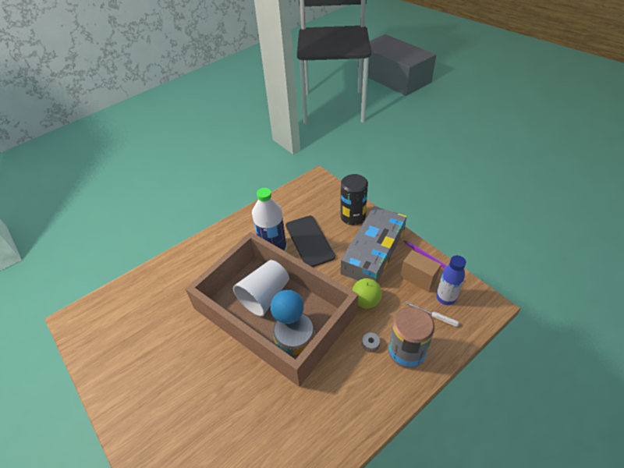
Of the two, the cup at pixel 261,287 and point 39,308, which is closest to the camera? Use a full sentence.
Weighing the cup at pixel 261,287 against point 39,308 for camera distance, the nearer is the cup at pixel 261,287.
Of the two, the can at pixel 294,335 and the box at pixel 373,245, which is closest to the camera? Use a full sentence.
Weighing the can at pixel 294,335 against the box at pixel 373,245 for camera distance, the nearer is the can.
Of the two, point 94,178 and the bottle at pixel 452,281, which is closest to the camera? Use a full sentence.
Weighing point 94,178 against the bottle at pixel 452,281 for camera distance, the nearer is the bottle at pixel 452,281.
